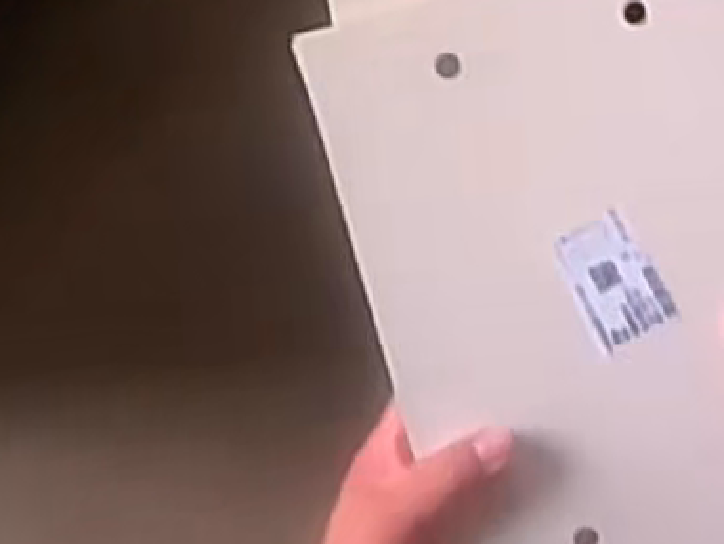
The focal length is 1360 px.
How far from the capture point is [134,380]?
6.282 feet

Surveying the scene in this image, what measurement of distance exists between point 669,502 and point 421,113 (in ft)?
0.680

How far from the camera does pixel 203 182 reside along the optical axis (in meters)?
1.910

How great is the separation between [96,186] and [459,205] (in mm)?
1319

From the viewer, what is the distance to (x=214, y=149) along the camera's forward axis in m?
1.905

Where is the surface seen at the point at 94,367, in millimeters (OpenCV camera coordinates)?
(-359, 127, 1896)

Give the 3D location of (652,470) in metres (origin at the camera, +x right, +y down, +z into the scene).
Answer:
(0.130, 0.089, 0.608)

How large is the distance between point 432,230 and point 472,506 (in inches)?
4.93

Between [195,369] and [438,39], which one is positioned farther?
[195,369]

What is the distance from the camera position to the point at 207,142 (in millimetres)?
1899

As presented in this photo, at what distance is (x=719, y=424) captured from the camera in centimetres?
60.5

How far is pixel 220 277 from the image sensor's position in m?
1.932

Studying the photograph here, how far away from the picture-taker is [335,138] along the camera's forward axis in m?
0.614

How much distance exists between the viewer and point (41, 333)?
186.7 centimetres

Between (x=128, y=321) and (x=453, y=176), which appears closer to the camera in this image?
(x=453, y=176)

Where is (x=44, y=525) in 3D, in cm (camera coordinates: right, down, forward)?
(-41.8, 33.5, 188.6)

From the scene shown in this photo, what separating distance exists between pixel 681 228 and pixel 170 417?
4.603 feet

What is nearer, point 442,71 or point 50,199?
point 442,71

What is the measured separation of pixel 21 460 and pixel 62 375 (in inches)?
4.78

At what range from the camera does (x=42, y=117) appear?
1.811 metres

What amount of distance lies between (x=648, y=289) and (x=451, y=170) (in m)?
0.104
